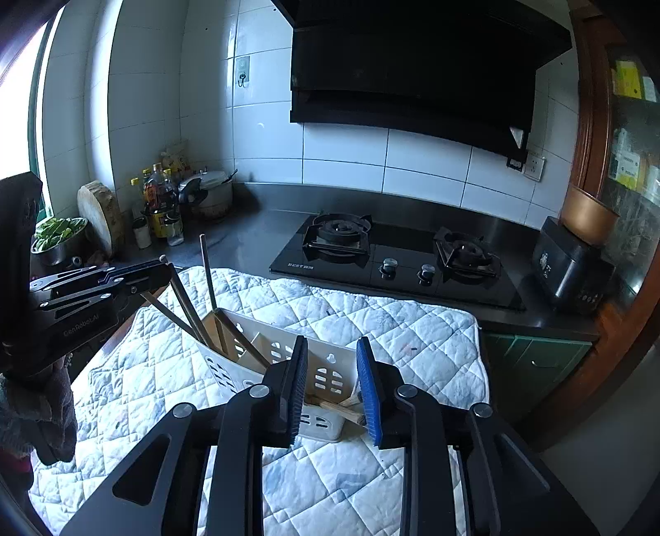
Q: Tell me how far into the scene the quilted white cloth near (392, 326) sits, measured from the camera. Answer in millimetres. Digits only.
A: 483
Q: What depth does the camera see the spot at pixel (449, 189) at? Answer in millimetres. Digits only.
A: 867
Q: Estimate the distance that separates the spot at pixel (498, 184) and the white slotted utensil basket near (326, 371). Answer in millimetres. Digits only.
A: 975
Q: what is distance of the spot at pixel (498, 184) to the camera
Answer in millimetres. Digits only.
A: 793
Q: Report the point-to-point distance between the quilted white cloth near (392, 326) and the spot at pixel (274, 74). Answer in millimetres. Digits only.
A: 996
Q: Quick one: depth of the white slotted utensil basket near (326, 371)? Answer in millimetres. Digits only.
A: 287
